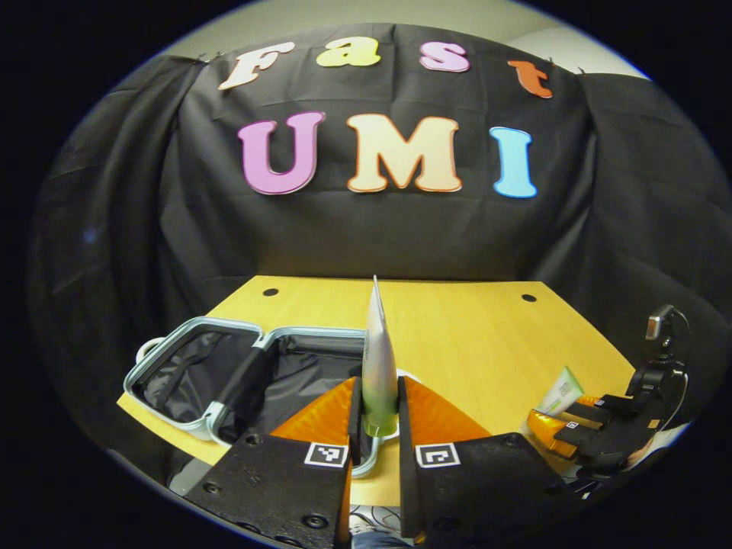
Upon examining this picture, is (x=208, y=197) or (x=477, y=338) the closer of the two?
(x=477, y=338)

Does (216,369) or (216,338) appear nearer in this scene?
(216,369)

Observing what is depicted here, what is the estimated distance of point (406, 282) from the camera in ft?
2.661

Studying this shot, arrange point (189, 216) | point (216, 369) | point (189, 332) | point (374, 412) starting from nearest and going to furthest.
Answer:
point (374, 412) < point (216, 369) < point (189, 332) < point (189, 216)

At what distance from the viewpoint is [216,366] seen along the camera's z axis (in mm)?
361

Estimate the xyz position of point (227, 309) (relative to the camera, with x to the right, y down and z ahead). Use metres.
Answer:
(-0.416, 0.117, 0.639)

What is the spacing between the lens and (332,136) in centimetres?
62.5

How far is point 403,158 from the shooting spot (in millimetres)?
646

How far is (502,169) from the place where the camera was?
2.024 feet

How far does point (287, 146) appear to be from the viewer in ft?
2.089

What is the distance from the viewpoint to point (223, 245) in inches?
32.26

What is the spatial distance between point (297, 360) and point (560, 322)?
673mm

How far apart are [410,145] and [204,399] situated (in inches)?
32.93

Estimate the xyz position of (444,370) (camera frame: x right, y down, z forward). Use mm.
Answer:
(144, 204, 408)

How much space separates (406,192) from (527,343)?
57.8 centimetres

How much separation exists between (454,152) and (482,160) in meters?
0.095

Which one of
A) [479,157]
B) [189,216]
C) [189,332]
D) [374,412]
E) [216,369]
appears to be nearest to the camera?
[374,412]

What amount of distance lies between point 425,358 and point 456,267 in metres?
0.449

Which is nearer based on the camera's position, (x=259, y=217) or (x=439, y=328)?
(x=439, y=328)

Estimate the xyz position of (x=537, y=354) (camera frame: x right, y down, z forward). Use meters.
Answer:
(0.371, 0.197, 0.408)

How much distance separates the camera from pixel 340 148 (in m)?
0.642

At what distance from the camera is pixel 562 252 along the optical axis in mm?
703

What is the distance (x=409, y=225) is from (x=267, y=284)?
53.3 centimetres
